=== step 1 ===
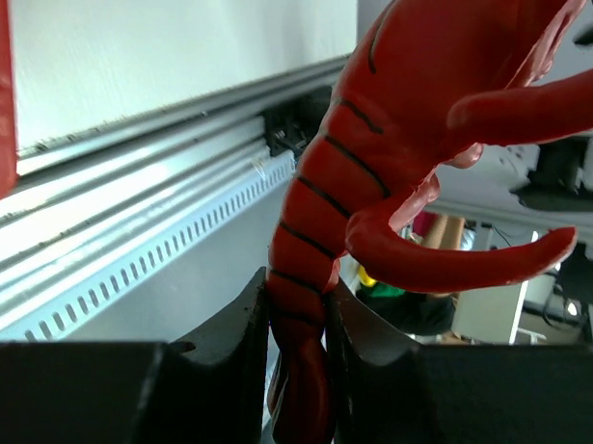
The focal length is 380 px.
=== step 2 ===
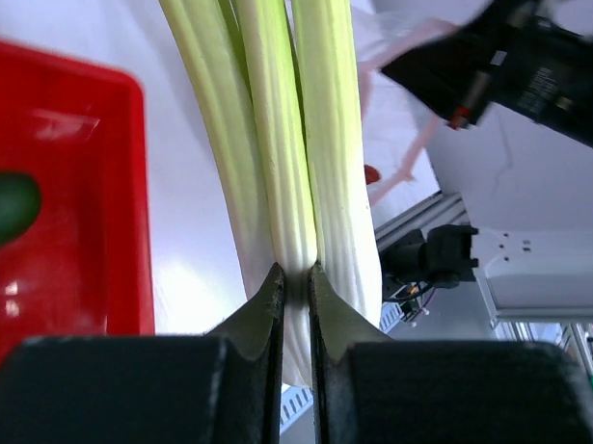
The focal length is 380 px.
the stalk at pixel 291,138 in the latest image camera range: 0.12m
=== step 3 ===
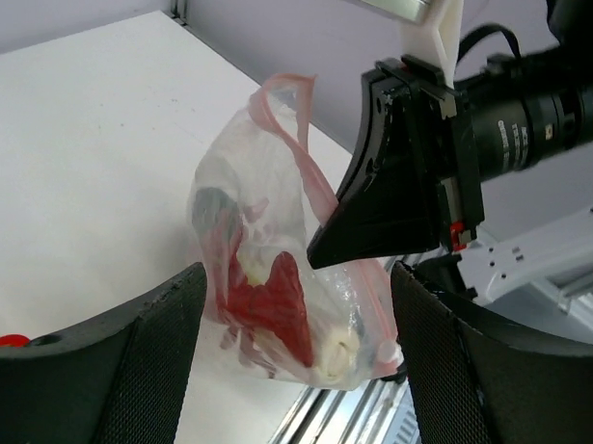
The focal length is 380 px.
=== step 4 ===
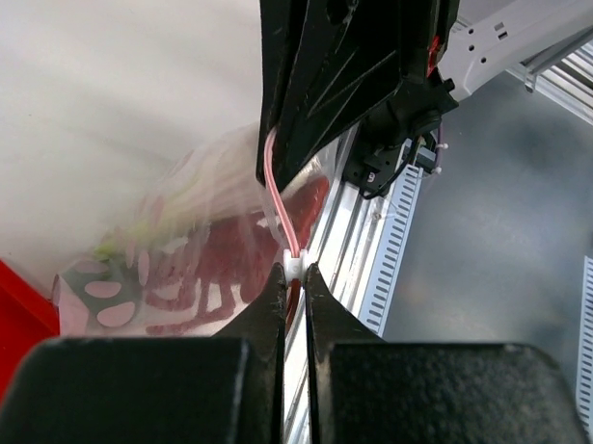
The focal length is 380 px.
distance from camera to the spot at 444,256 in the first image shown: 0.09m
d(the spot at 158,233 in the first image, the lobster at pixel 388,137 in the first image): 0.34m
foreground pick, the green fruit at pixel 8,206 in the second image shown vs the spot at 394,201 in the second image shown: The green fruit at pixel 8,206 in the second image shown
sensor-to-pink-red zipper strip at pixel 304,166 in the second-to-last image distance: 0.24m
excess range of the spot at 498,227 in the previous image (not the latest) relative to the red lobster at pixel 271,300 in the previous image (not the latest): 0.48m
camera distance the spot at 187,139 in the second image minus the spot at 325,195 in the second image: 0.32m
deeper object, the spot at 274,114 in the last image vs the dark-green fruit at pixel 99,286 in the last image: The dark-green fruit at pixel 99,286 in the last image
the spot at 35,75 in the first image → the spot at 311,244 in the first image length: 0.26m
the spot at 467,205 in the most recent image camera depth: 0.58m
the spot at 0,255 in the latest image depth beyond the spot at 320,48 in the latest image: 0.24m
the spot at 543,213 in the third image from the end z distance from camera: 0.74m
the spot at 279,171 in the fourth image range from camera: 0.17m
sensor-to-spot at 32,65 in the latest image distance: 0.43m
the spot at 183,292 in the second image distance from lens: 0.41m
